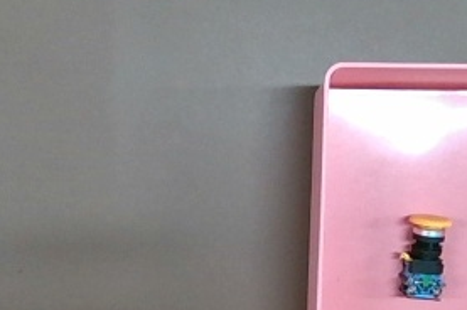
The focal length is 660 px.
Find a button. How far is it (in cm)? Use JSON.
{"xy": [427, 260], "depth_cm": 60.8}
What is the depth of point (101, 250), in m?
0.644
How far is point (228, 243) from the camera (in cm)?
64.0
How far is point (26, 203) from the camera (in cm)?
63.8
